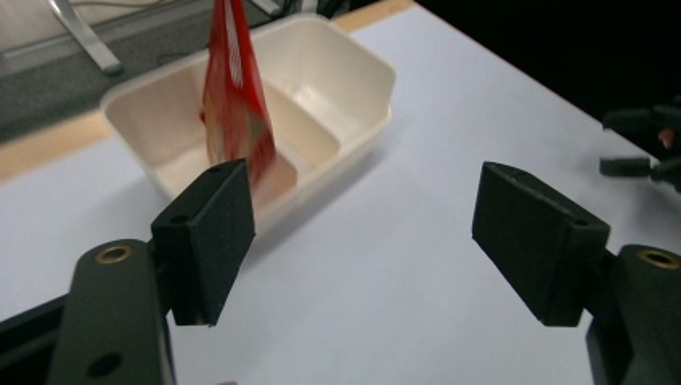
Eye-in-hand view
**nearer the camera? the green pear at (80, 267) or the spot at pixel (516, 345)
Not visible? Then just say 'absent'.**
absent

